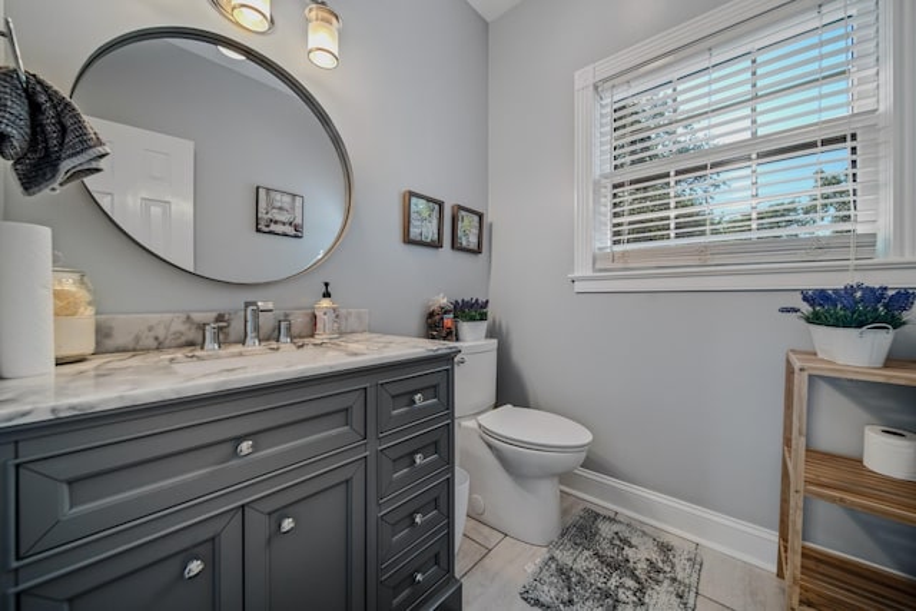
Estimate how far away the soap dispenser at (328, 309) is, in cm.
128.9
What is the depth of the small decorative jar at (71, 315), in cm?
78.9
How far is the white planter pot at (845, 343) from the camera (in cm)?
99.8
